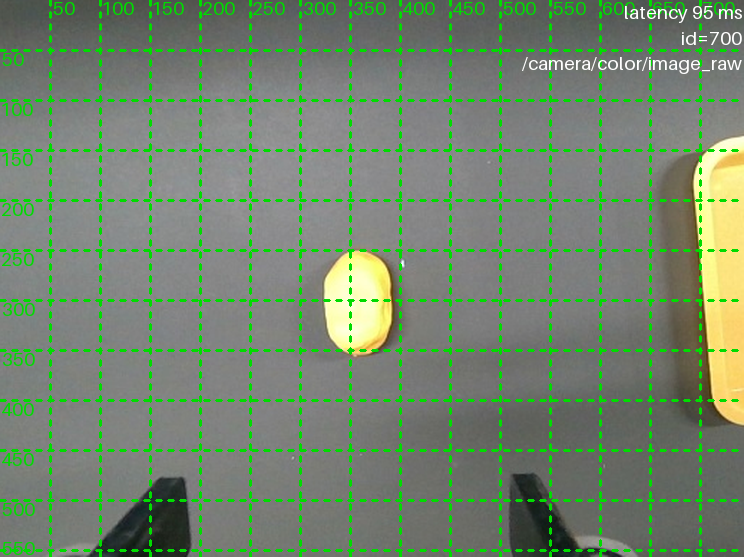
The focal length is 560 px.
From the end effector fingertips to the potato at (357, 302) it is 32cm.
